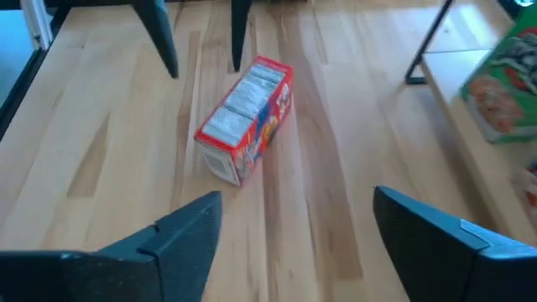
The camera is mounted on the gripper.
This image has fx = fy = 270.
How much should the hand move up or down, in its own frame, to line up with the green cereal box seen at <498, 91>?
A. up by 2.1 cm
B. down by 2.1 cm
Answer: A. up by 2.1 cm
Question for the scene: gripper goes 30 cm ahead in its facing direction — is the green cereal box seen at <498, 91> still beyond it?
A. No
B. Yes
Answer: A. No
